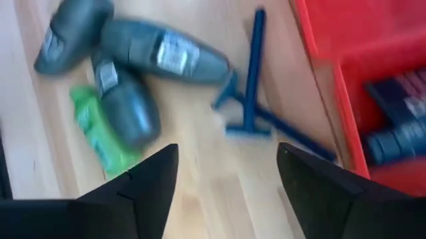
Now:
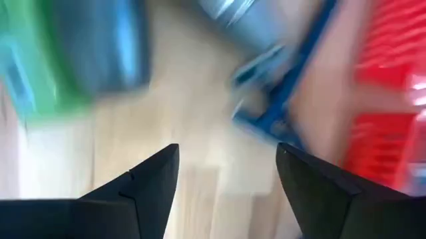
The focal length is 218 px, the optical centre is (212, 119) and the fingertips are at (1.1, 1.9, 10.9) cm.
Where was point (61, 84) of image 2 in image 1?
[121, 150]
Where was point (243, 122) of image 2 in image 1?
[231, 132]
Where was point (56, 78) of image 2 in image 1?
[119, 147]
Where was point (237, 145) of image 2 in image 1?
[240, 151]
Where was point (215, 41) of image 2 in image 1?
[194, 88]
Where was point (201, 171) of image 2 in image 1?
[224, 180]
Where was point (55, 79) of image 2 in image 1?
[119, 148]
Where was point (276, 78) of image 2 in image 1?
[243, 90]
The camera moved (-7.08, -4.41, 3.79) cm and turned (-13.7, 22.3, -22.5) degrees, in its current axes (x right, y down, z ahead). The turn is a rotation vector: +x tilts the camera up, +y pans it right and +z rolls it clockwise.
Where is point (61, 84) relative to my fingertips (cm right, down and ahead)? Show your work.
In image 1: (121, 150)
Lens distortion: small
With the camera's turn undone = (121, 150) rotated by (13.7, -22.3, 22.5) degrees = (-2, 30)
Disparity in x = -2 - 61 = -63 px
Pixels from centre = -2 - 212 = -214 px
Depth = (focal length × move right - pixels from centre × move ahead) / disparity = (218 × (-7.08) - (-214) × 3.79) / (-63) = (-1543.44 - (-811.06)) / (-63) = -732.38 / (-63) = 11.6 cm
Right of the camera = (x - centre x) × depth / focal length = (61 - 212) × 11.6 / 218 = -8.0 cm
Down from the camera = (y - centre y) × depth / focal length = (84 - 119) × 11.6 / 218 = -1.9 cm
Offset = (right, down, depth) - fingertips = (-8.0, -1.9, 11.6) - (1.1, 1.9, 10.9) = (-9.1, -3.8, 0.7) cm
If I closed now, would that point be between the fingertips? no
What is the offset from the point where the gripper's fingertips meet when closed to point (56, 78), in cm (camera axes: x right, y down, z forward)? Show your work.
In image 1: (119, 147)
Lens distortion: small
With the camera's turn undone = (119, 147) rotated by (13.7, -22.3, 22.5) degrees = (-4, 24)
Disparity in x = -4 - 56 = -60 px
Pixels from centre = -4 - 212 = -216 px
Depth = (focal length × move right - pixels from centre × move ahead) / disparity = (218 × (-7.08) - (-216) × 3.79) / (-60) = (-1543.44 - (-818.64)) / (-60) = -724.8 / (-60) = 12.1 cm
Right of the camera = (x - centre x) × depth / focal length = (56 - 212) × 12.1 / 218 = -8.7 cm
Down from the camera = (y - centre y) × depth / focal length = (78 - 119) × 12.1 / 218 = -2.3 cm
Offset = (right, down, depth) - fingertips = (-8.7, -2.3, 12.1) - (1.1, 1.9, 10.9) = (-9.8, -4.2, 1.2) cm
If I closed now, would that point be between the fingertips? no
